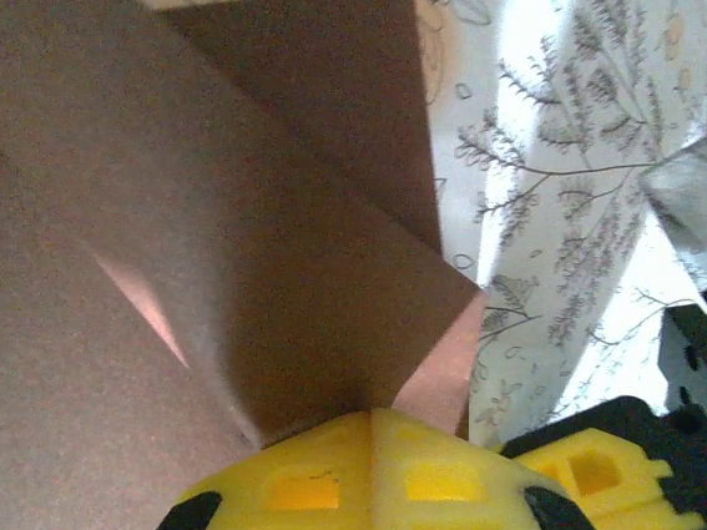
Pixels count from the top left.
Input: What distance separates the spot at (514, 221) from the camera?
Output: 12.0 cm.
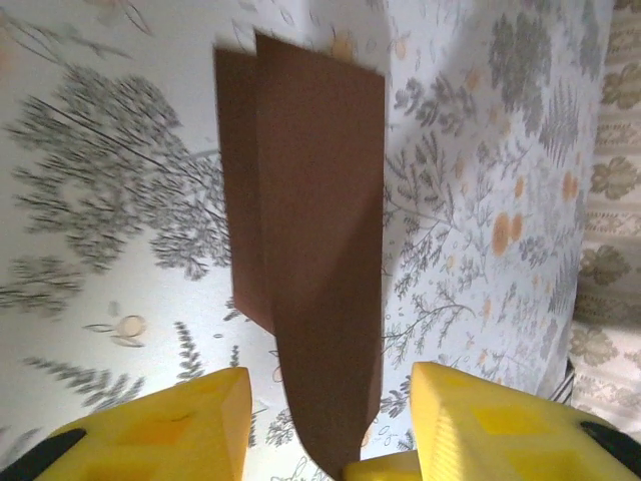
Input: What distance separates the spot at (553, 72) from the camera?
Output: 40.3 cm.
